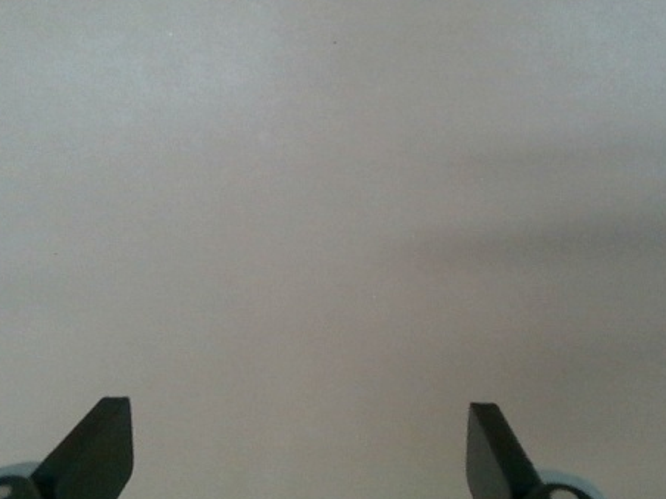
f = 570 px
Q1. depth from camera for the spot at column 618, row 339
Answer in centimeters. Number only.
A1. 63.1

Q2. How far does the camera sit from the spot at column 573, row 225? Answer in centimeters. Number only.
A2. 60.2

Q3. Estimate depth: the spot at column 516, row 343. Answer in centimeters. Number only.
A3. 63.6

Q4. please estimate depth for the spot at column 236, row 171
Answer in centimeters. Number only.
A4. 59.8

